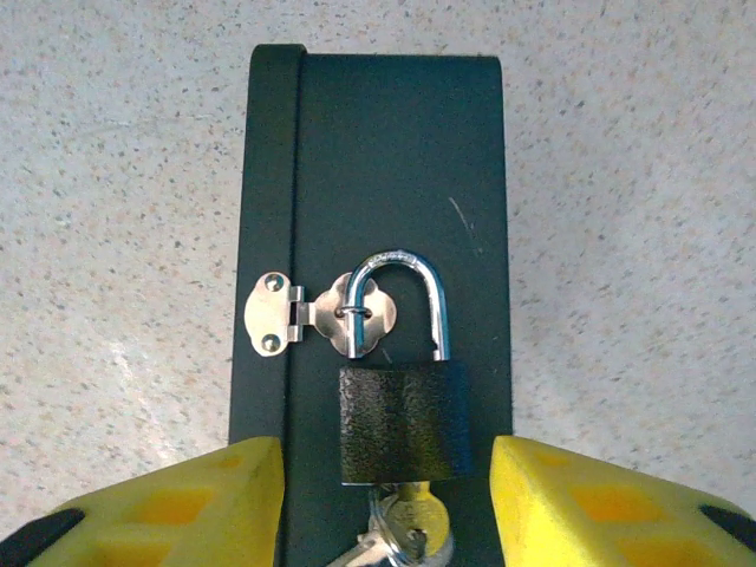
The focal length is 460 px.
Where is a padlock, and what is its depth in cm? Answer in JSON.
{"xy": [405, 430], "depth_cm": 10.9}
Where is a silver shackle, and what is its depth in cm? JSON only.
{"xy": [352, 310], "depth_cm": 12.1}
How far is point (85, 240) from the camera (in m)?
0.266
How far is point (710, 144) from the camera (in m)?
0.260
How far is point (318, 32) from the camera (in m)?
0.280
